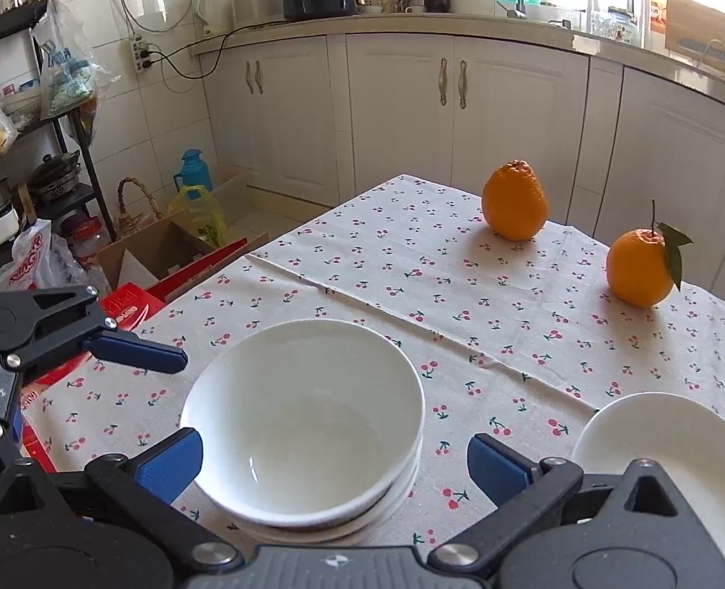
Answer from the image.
**Question:** Tell me how far into the scene the point at (182, 179) sits, measured from the camera. [cm] Round it. Number only.
**Answer:** 161

**Question:** Tell me how far into the scene the point at (547, 270) sits, measured from the camera. [cm] Round it. Number only.
**Answer:** 42

**Question:** Tell me how far into the scene the top plate at (666, 436) sits, measured from the camera. [cm] Round it. Number only.
**Answer:** 22

**Question:** Tell me how far into the scene the point at (203, 550) sits, measured from the camera. [cm] Round it. Number only.
**Answer:** 5

**Question:** Tell me how far into the scene the point at (209, 160) sits, measured from the camera. [cm] Round it. Number only.
**Answer:** 185

**Question:** Tell me how far into the scene the point at (531, 226) sits, measured from the camera. [cm] Round it. Number only.
**Answer:** 44

**Question:** Let me know the depth of the point at (274, 30). [cm] Round it. Number only.
**Answer:** 125

